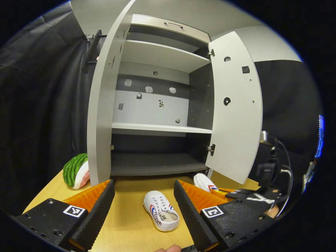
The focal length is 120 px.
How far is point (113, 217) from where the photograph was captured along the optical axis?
245 mm

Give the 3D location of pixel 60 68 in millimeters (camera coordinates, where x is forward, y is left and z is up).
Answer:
(499, 731, 496)

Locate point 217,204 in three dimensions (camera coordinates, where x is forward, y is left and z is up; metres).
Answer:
(0.086, -0.055, -0.084)

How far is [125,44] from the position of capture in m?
0.414

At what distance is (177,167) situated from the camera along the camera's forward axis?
0.495 metres

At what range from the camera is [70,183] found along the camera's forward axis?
330mm

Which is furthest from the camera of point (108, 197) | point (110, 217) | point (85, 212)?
point (110, 217)

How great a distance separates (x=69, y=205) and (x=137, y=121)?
67.0 cm

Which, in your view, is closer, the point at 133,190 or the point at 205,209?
the point at 205,209

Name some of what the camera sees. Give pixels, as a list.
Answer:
- table (126, 226)

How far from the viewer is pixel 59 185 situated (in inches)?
12.21

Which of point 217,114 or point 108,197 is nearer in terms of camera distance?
point 108,197

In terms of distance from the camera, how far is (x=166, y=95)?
74.0cm

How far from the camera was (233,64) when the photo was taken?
0.406 m

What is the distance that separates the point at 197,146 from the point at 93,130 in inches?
23.27

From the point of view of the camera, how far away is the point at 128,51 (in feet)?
1.579

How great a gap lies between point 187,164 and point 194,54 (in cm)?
63.4

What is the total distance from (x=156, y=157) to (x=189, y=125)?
1.063 feet
